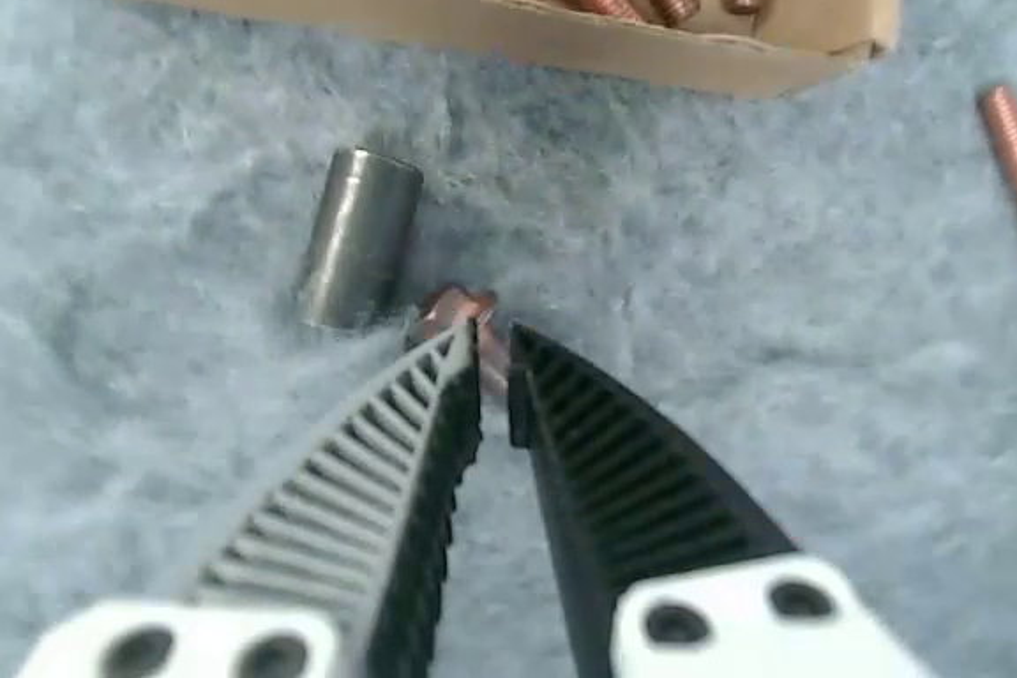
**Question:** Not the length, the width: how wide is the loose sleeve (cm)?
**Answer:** approximately 1.6 centimeters

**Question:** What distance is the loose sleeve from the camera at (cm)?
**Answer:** approximately 13.8 centimeters

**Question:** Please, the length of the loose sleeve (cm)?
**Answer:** approximately 3.2 centimeters

